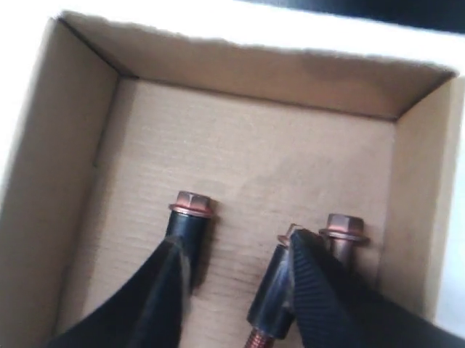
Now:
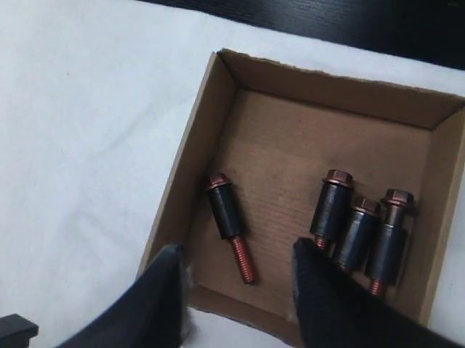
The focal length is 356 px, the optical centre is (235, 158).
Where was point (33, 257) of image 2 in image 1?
out of view
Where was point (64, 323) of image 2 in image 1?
out of view
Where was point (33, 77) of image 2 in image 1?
out of view
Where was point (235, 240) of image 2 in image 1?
hidden
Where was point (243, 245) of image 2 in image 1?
hidden
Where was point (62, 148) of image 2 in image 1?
out of view
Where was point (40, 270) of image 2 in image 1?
out of view
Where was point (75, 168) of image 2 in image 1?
out of view
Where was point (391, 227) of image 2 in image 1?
hidden
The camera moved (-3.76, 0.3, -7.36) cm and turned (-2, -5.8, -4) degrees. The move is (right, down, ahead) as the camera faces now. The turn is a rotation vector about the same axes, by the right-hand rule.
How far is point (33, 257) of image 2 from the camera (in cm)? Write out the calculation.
In image 1: out of view, so can't triangulate
Depth by eye ≈ 26.9 cm
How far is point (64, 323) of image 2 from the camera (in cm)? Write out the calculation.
In image 1: out of view, so can't triangulate
Depth by eye ≈ 25.6 cm
